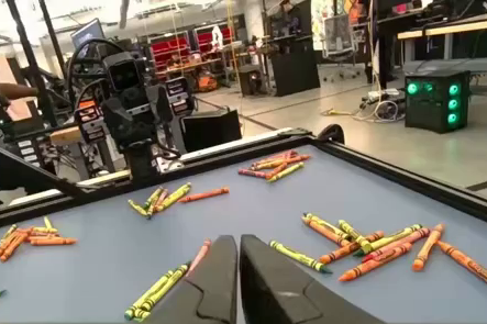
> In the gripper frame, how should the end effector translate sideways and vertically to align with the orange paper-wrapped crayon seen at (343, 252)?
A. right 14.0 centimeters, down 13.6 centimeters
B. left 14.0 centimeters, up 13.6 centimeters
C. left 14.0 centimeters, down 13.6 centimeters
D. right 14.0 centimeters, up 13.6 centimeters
A.
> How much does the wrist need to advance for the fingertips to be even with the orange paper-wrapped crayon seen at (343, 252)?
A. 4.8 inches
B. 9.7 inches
B.
